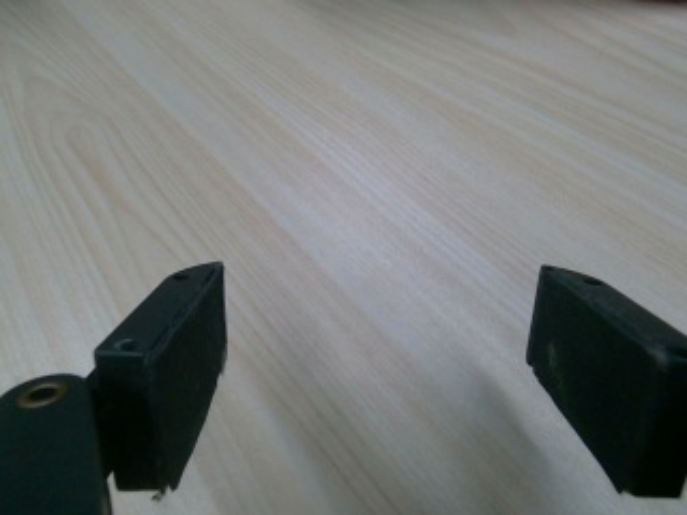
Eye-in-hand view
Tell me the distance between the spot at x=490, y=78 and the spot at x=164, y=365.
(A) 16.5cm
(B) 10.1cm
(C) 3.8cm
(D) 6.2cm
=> A
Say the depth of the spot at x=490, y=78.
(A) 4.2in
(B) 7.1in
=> B
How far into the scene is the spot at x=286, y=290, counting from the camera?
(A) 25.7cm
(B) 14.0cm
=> B
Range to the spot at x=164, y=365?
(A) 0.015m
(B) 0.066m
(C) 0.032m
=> B
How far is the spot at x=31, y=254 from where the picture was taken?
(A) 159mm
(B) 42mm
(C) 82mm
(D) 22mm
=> A
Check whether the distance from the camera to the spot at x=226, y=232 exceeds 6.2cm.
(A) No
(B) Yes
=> B
